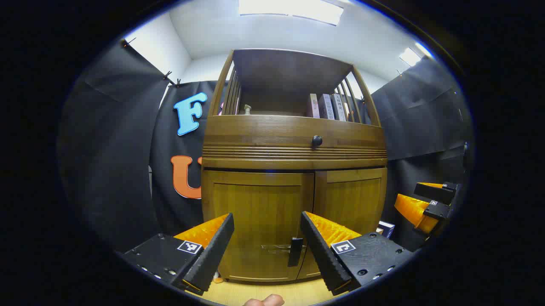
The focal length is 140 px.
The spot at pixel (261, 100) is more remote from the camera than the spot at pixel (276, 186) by 47.0 centimetres.
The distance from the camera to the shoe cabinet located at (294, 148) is 30.6 centimetres.
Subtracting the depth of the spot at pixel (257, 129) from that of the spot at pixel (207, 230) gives -21.3 centimetres.
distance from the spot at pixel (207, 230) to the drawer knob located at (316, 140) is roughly 28.7 centimetres
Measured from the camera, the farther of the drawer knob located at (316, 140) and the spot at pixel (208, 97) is the spot at pixel (208, 97).
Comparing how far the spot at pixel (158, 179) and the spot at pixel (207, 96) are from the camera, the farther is the spot at pixel (207, 96).
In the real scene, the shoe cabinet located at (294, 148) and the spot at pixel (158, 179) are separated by 78.4 centimetres, point to point.
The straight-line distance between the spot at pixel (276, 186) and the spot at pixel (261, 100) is 65.7 centimetres.
